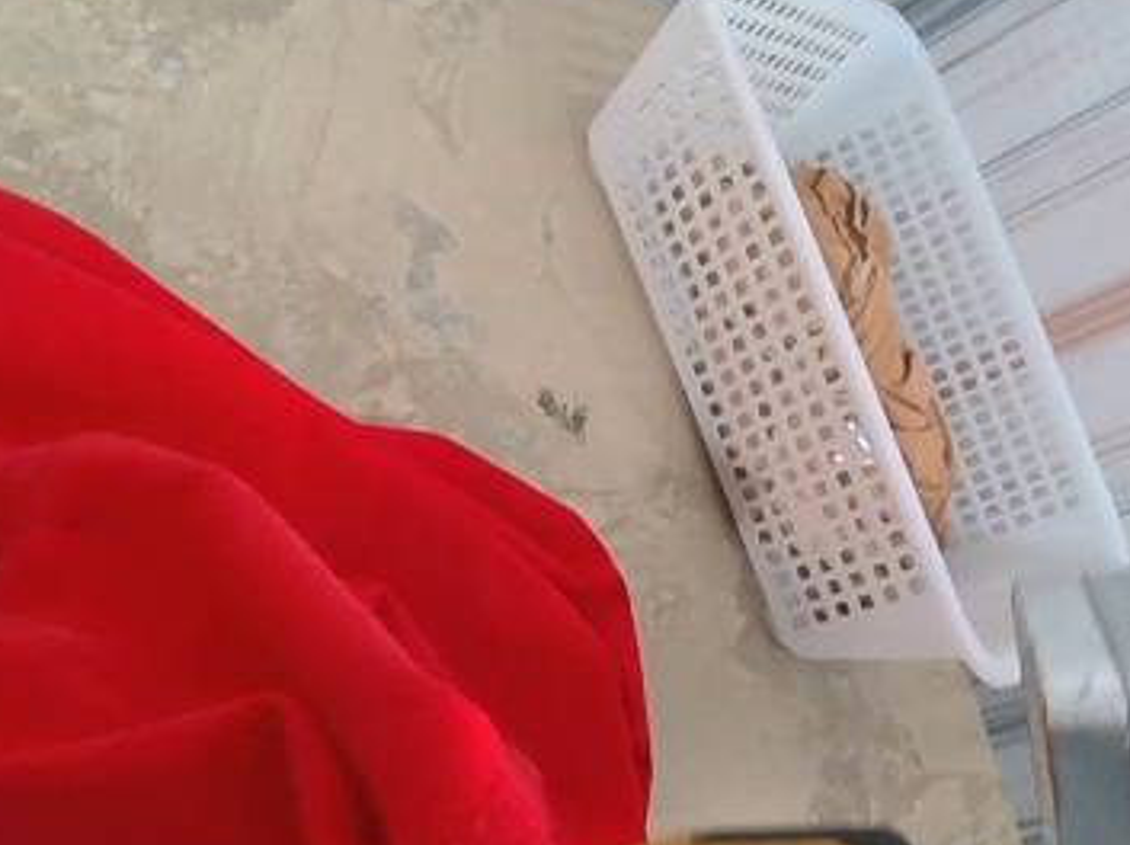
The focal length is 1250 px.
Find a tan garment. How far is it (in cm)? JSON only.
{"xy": [853, 235], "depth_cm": 69.0}
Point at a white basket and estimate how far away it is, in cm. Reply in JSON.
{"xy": [779, 65], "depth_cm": 66.1}
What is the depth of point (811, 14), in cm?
63.8
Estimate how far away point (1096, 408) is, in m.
0.762
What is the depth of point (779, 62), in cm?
65.8
